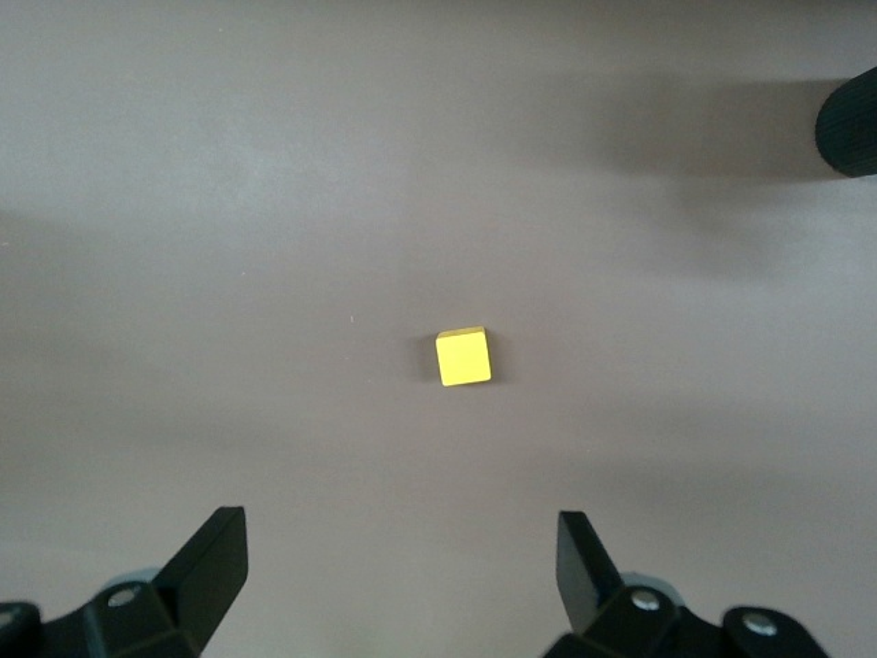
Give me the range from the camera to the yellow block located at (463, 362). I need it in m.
Its depth is about 0.532 m.
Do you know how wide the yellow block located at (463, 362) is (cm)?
roughly 4.8 cm
